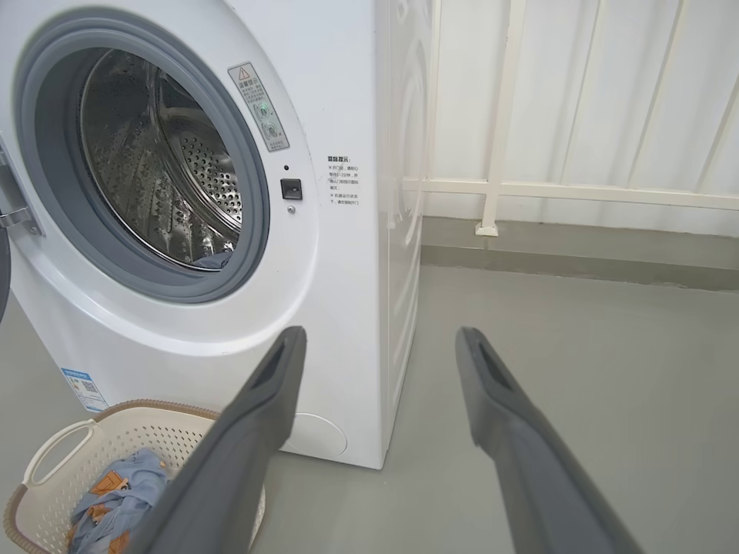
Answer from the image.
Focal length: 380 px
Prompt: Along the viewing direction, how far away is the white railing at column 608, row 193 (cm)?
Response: 106.1 centimetres.

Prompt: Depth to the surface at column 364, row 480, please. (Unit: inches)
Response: 23.0 inches.

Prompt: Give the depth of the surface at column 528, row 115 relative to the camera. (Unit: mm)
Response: 1065 millimetres.

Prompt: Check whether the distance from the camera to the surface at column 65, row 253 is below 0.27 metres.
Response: No.

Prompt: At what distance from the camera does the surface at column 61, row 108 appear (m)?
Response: 0.441 metres.

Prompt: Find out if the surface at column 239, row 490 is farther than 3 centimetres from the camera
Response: Yes.

